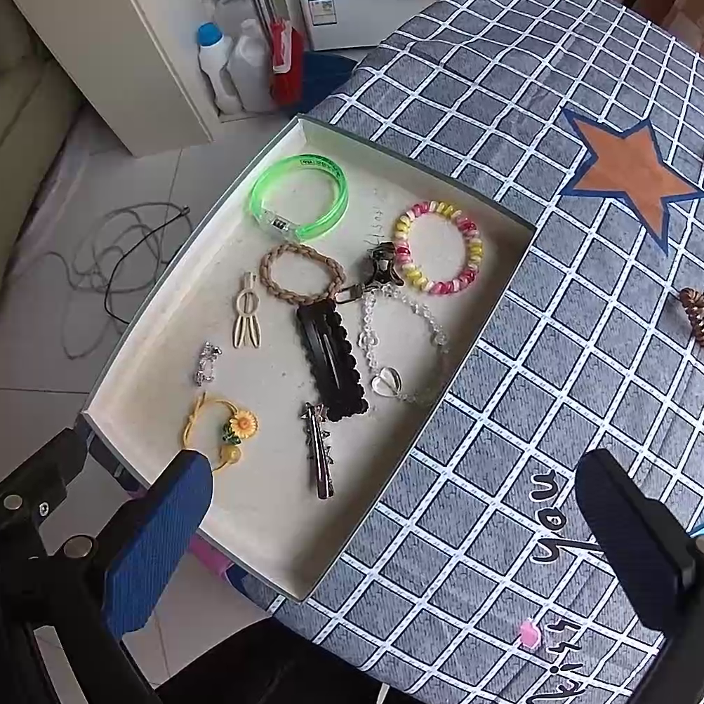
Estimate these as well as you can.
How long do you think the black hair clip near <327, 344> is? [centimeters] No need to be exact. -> 8 cm
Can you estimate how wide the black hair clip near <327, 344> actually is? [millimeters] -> 29 mm
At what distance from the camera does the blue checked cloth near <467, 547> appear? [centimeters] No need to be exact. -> 26 cm
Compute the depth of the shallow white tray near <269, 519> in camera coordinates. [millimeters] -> 265 mm
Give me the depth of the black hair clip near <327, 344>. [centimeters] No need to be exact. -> 29 cm
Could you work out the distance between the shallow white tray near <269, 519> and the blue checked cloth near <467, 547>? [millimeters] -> 135 mm
